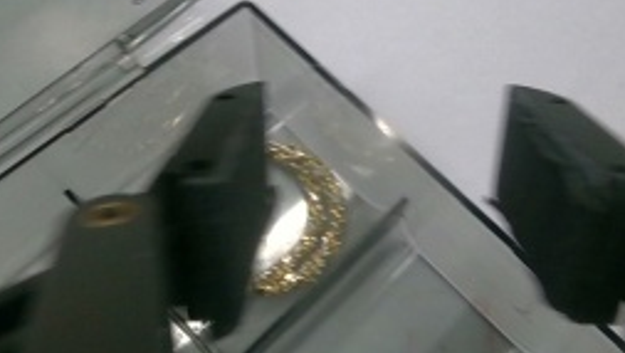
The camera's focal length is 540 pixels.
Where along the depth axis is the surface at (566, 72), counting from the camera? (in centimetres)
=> Approximately 17.9cm.
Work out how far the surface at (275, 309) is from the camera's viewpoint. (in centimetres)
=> I'd estimate 14.6cm.
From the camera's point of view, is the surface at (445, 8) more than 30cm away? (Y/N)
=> N.
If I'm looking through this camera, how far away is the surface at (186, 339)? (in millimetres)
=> Estimated at 141mm.
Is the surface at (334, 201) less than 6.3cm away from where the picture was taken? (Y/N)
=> N.
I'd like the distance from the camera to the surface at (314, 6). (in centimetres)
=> It's 18.7cm away.
